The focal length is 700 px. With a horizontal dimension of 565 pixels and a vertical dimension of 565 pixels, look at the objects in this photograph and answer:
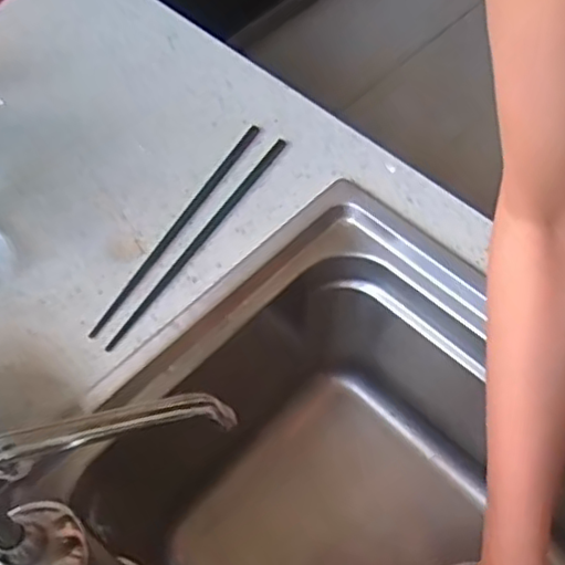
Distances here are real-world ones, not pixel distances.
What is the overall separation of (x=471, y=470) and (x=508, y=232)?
1.133 ft

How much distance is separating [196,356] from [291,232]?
0.127 meters

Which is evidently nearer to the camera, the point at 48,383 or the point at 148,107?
the point at 48,383

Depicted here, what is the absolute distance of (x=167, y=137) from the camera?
2.168 feet

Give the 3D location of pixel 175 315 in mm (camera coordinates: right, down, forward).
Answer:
(-81, 25, 547)

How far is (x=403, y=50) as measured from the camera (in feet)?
6.557

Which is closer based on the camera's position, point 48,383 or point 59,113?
point 48,383

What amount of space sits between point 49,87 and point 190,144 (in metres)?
0.164

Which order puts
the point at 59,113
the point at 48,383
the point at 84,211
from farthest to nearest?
1. the point at 59,113
2. the point at 84,211
3. the point at 48,383

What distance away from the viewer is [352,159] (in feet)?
2.046

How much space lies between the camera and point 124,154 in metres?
0.649

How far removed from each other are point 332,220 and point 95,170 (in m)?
0.220

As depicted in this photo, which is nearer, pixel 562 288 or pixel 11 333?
pixel 562 288

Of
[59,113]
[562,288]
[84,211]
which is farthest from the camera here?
[59,113]

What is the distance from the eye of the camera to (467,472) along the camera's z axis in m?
0.678

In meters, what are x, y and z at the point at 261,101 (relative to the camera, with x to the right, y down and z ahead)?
(-0.019, -0.172, 0.670)

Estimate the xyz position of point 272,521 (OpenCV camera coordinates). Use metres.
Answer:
(-0.008, 0.225, 0.666)

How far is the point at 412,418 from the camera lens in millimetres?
699

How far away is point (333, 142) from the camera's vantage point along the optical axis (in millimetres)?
636

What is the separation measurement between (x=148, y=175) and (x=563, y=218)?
372 millimetres

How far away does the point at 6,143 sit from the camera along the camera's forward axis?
0.657 meters

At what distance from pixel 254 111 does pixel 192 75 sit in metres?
0.086

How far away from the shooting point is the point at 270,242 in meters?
0.573
